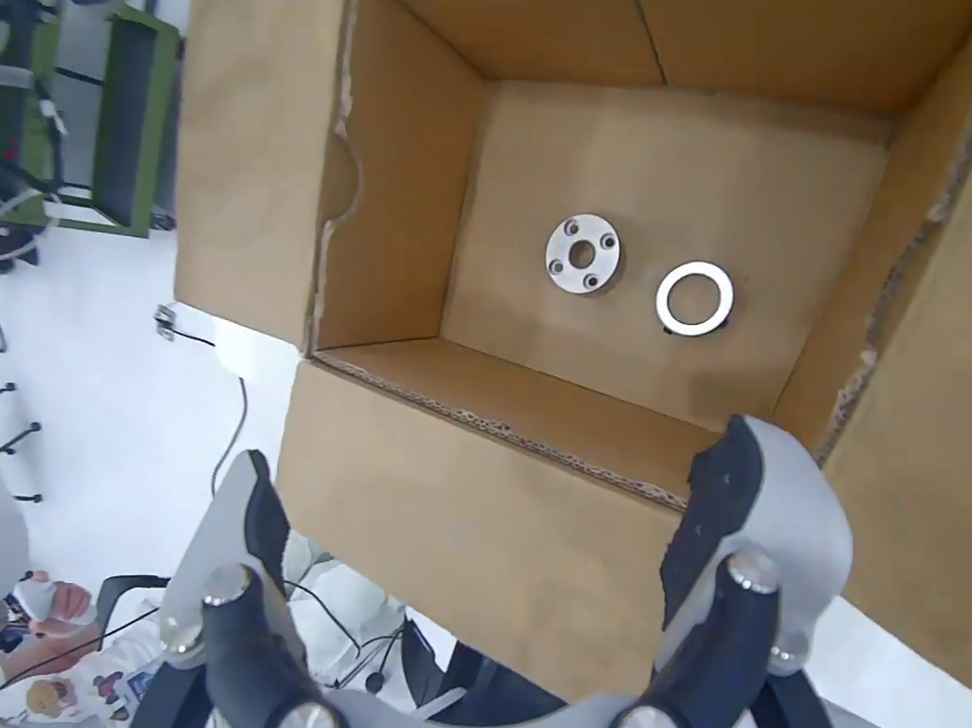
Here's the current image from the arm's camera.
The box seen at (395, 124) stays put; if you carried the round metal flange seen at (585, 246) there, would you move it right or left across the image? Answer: left
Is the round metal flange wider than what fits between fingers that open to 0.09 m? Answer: no
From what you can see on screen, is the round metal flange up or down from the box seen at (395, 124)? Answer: down
